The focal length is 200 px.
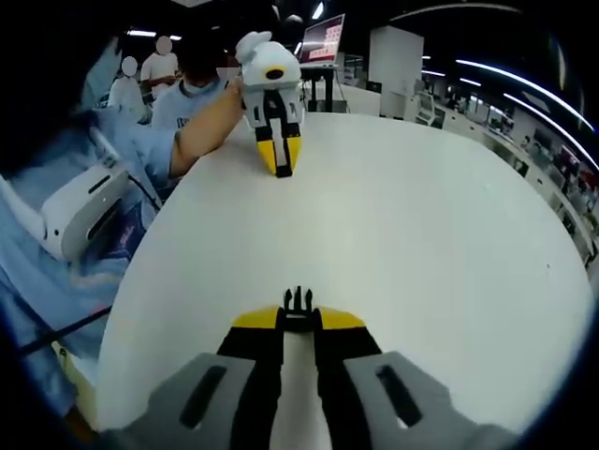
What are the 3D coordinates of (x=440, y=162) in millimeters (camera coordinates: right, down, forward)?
(306, -134, 337)

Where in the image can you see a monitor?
(323, 38)

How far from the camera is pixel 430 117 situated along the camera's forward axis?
94.40 inches

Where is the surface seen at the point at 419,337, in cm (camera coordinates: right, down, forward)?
(8.8, 8.4, 10.8)

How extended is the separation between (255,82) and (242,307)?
254 mm

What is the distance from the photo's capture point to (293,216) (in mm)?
205

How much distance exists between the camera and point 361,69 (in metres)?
3.796

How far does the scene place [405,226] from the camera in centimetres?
19.3

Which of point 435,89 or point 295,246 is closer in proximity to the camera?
point 295,246

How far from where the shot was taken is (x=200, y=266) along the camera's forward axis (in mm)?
157

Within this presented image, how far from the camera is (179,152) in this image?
31.4 cm

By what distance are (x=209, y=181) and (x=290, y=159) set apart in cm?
12.2

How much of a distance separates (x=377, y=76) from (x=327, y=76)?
4.390 metres

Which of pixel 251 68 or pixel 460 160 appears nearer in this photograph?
pixel 251 68

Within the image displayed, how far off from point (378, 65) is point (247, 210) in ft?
17.243

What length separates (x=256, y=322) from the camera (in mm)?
89

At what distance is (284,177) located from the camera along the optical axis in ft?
0.861
